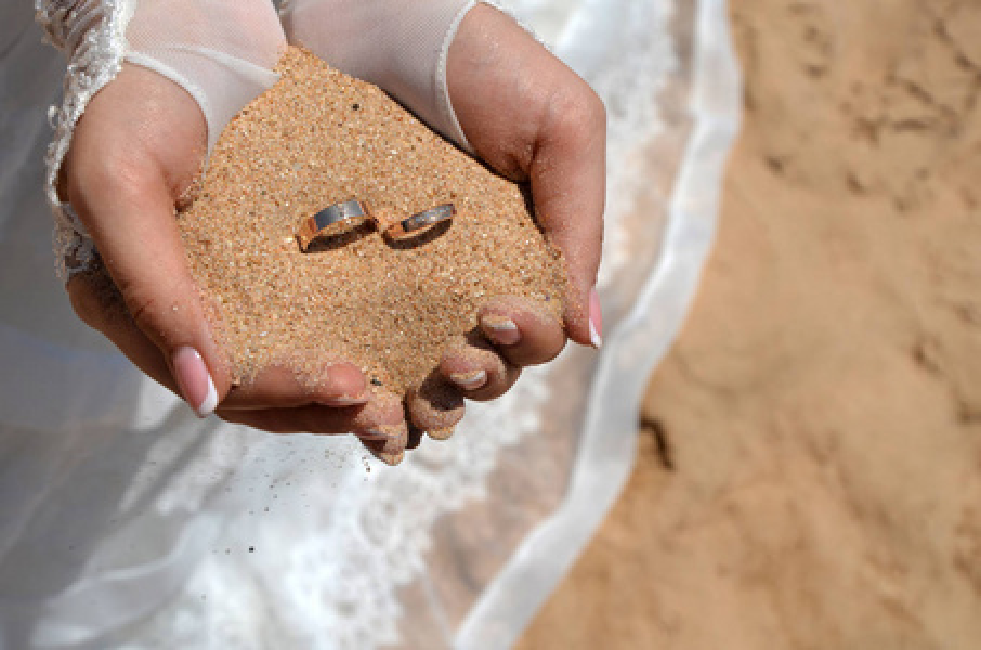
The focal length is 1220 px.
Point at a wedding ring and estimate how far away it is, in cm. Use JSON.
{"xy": [332, 222], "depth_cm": 33.6}
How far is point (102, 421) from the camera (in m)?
0.40
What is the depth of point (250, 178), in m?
0.35
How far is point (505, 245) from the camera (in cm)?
35.4
